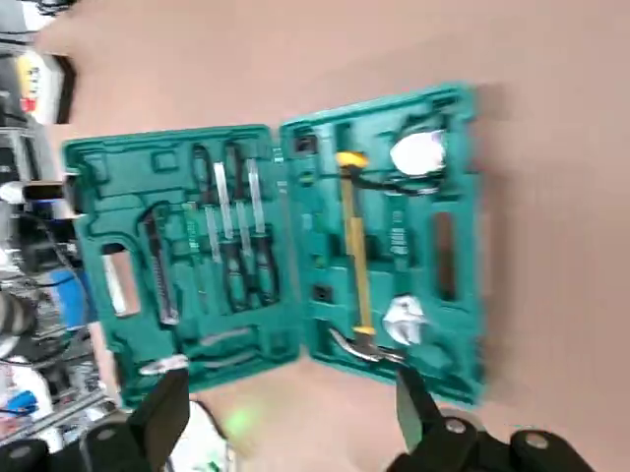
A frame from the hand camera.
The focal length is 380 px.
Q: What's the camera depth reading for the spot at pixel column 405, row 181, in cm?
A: 41.7 cm
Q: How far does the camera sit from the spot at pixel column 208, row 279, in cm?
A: 47.7 cm
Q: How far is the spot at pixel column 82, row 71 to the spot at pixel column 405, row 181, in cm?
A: 90.2 cm
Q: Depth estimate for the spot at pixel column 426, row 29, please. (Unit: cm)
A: 40.3 cm
